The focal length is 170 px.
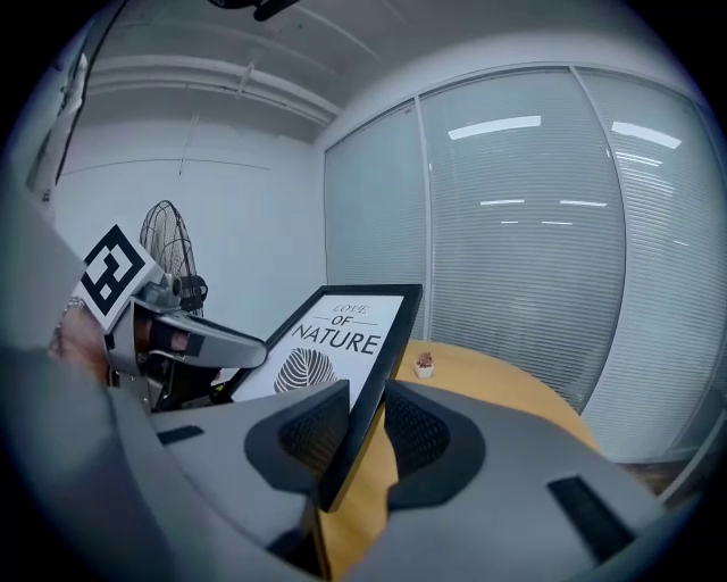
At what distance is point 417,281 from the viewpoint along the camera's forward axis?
3.709 feet

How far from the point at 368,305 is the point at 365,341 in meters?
0.04

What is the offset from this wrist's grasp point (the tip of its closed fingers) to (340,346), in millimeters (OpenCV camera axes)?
(-16, -4, 44)

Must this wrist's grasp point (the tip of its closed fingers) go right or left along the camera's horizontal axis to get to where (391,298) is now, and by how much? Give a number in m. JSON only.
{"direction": "right", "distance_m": 0.032}

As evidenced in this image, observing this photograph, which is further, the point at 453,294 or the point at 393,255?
the point at 393,255

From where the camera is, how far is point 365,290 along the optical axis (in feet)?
0.65

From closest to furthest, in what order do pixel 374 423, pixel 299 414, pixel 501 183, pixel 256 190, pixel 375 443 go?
pixel 299 414
pixel 374 423
pixel 375 443
pixel 501 183
pixel 256 190

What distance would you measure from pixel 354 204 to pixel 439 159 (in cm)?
75.7

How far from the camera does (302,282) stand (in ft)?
5.80

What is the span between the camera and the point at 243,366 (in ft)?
0.44

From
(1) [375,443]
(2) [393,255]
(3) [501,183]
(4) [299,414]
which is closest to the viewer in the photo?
(4) [299,414]

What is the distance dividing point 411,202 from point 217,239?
1.60 metres

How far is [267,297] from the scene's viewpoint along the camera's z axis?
5.000 ft

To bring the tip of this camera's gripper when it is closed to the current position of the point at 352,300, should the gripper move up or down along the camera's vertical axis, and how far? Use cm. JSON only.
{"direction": "up", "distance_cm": 4.3}

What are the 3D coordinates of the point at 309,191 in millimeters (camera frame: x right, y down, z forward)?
(-635, -1135, 1728)

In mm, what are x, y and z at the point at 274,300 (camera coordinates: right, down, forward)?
(-897, 85, 1569)

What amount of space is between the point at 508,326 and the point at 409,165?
3.918 feet

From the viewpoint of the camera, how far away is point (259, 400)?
0.07 m

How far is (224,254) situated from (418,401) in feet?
5.74

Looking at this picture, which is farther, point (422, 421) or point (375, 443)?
point (375, 443)

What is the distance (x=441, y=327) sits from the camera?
1.06 m

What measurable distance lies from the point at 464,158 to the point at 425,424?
4.064 feet

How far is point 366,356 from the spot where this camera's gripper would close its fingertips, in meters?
0.03

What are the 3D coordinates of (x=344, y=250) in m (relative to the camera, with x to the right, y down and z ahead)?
(-0.194, -0.383, 1.556)

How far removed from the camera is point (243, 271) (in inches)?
53.59

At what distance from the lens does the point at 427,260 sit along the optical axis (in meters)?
1.04

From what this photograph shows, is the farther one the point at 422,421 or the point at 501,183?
the point at 501,183
